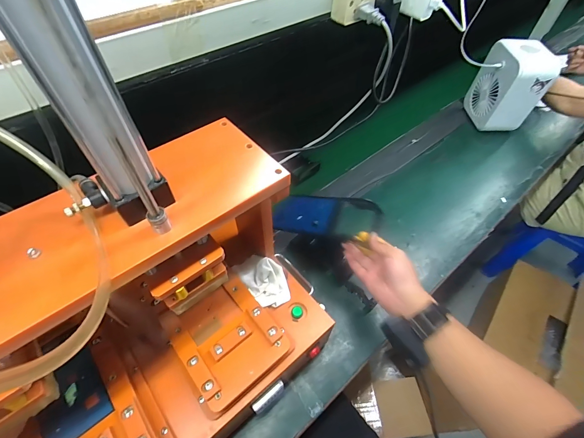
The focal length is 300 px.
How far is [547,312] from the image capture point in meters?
1.19

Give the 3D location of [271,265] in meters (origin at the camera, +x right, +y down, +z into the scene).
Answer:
(-0.030, 0.071, 0.457)

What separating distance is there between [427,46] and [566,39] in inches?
44.89

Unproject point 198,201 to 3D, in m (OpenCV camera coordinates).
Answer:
(-0.087, -0.016, 0.282)

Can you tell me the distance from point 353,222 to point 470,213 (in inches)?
16.35

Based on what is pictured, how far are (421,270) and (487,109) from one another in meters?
0.66

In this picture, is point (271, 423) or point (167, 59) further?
point (271, 423)

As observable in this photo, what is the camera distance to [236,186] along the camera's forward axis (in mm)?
294

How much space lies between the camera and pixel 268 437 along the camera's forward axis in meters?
0.46

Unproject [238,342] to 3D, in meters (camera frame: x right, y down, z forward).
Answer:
(-0.070, 0.161, 0.392)

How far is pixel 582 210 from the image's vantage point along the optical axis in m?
1.15

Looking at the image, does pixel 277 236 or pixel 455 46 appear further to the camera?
pixel 455 46

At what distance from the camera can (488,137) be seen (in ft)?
3.34

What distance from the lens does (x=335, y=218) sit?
543 mm

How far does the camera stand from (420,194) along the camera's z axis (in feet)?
2.57

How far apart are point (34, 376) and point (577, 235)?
1656 mm

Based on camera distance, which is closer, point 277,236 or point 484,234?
point 277,236

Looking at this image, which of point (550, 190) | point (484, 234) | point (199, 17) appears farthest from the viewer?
point (550, 190)

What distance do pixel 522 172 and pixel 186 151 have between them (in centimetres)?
101.6

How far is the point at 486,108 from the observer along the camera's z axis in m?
0.97

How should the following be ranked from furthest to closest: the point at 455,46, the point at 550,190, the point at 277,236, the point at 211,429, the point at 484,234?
1. the point at 550,190
2. the point at 455,46
3. the point at 484,234
4. the point at 277,236
5. the point at 211,429

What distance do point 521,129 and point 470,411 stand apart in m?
1.06

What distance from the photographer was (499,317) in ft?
3.71
